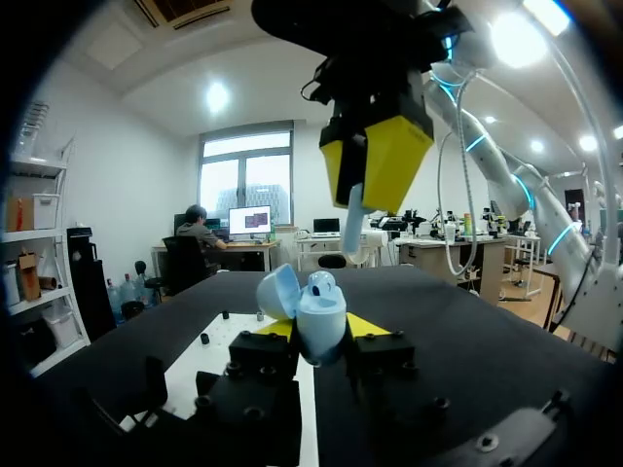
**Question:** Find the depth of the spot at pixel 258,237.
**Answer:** The camera sees the spot at pixel 258,237 at a depth of 93.2in.

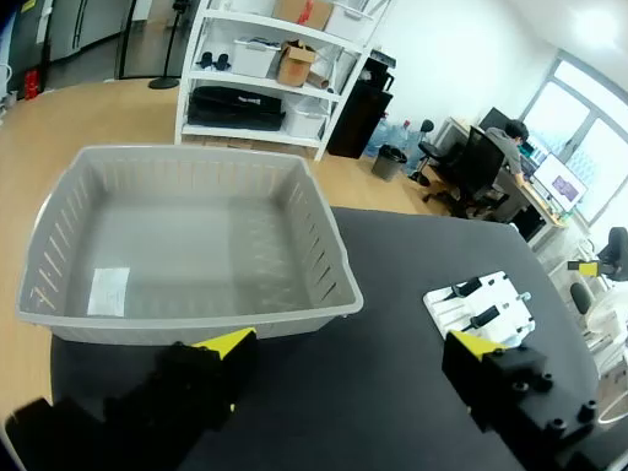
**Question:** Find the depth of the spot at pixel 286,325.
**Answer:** The camera sees the spot at pixel 286,325 at a depth of 8.9in.

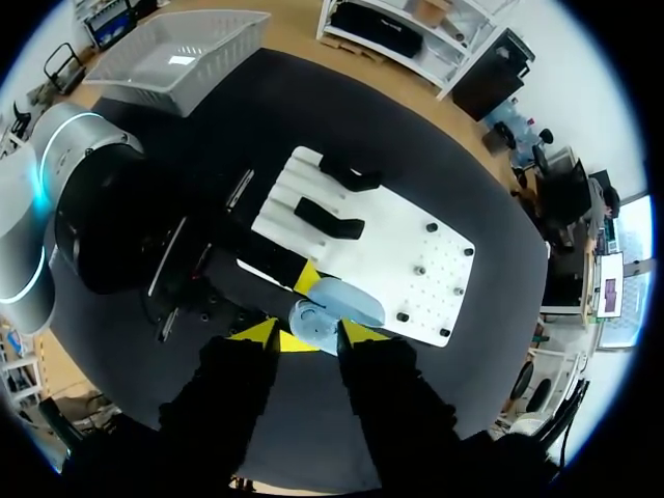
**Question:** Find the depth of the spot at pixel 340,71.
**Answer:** The camera sees the spot at pixel 340,71 at a depth of 47.8in.

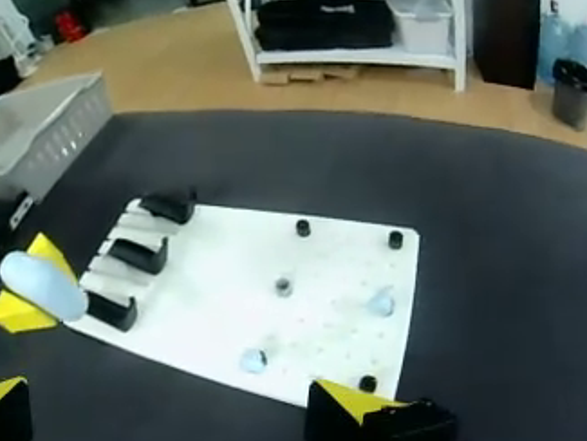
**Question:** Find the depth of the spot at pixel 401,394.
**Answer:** The camera sees the spot at pixel 401,394 at a depth of 9.3in.

